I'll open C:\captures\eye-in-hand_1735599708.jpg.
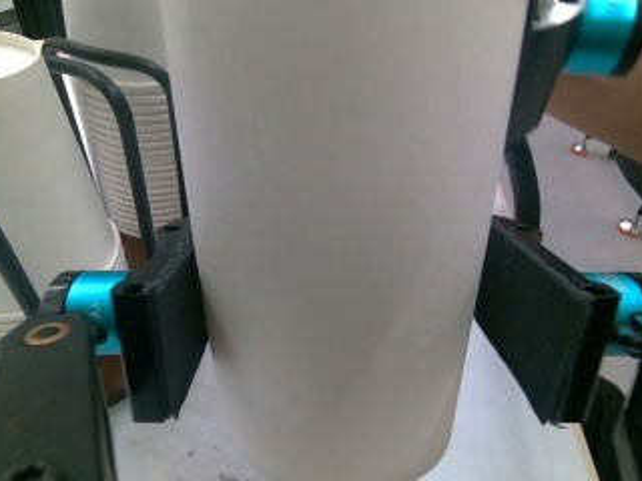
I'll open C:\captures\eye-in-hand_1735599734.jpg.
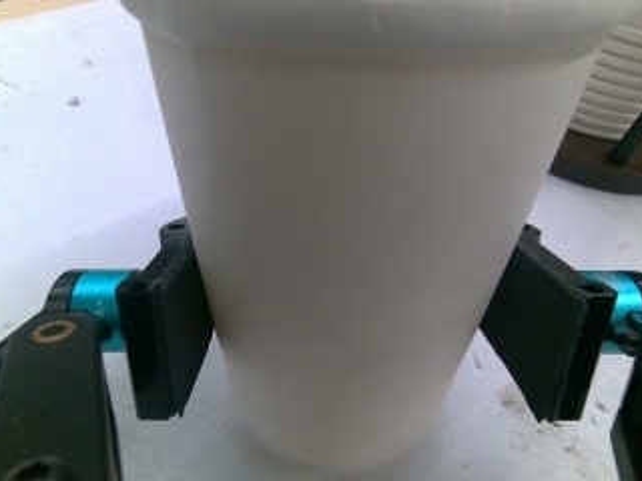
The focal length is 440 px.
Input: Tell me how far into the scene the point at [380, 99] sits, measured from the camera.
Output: That's 1.6 in.
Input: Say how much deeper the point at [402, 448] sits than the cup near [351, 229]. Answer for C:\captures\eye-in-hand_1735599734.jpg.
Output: About 2.2 in further away.
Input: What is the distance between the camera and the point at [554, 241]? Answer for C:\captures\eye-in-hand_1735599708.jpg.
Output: The camera is 58.0 in from the point at [554, 241].
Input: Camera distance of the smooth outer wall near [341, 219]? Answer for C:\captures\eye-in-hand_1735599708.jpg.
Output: 2.5 in from the camera.
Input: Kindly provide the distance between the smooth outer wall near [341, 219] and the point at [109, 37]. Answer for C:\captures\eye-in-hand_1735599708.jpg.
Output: ~7.1 in
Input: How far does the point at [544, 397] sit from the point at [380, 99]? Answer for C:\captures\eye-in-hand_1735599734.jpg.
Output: About 2.3 in, straight-line.
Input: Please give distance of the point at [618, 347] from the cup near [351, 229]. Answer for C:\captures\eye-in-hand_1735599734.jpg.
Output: That's roughly 2.0 in.
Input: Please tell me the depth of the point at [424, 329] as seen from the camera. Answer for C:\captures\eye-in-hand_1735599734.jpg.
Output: 2.5 in or so.
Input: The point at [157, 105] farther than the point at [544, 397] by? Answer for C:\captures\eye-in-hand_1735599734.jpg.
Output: Close to 4.9 in.
